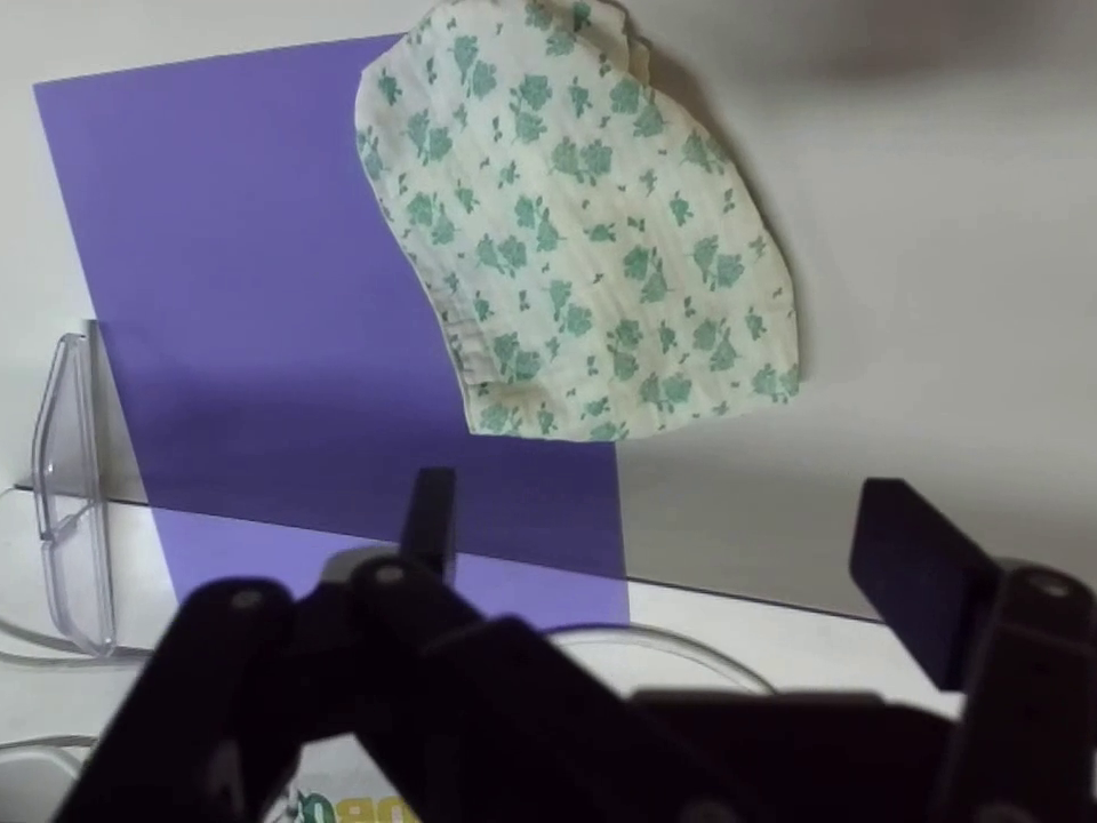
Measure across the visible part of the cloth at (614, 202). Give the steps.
Physical size ≈ 15.5 cm
Edges: (420, 282), (727, 156)
Size in the image = √((727 - 420)² + (282 - 156)²) = 332 px
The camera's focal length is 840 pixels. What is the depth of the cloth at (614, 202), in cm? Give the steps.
Depth = focal length · physical size / size in the image = 840 · 15.5 / 332 = 39.2 cm
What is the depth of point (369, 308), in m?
0.421
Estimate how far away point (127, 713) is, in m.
0.089
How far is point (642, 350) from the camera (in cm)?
41.6
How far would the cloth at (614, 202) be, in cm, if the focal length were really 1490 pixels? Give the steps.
Depth = focal length · physical size / size in the image = 1490 · 15.5 / 332 = 69.6 cm
